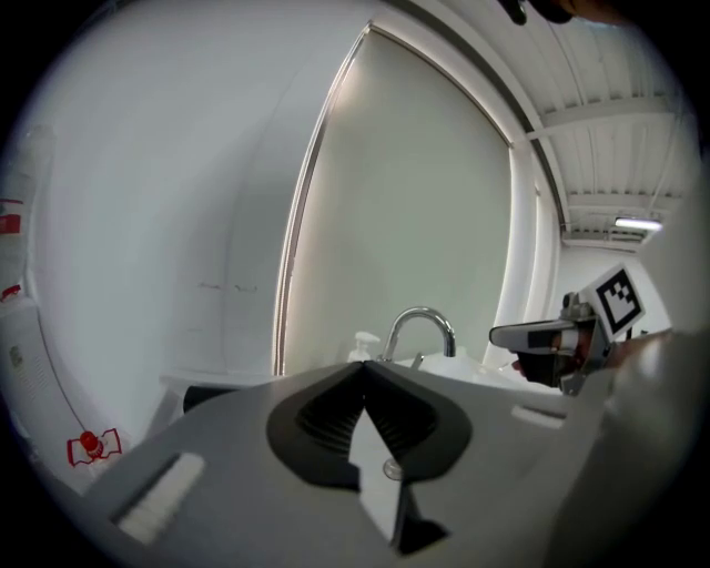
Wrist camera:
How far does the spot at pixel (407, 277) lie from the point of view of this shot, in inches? Roughly 23.8 inches.
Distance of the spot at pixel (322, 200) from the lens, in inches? Roughly 17.5 inches.
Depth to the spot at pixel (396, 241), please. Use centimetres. Roughly 56.3 centimetres.
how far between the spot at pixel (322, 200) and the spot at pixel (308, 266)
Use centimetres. Roughly 19.5 centimetres.
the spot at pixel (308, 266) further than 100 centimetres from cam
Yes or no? No.
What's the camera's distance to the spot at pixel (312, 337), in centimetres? Roughly 48.4 centimetres.
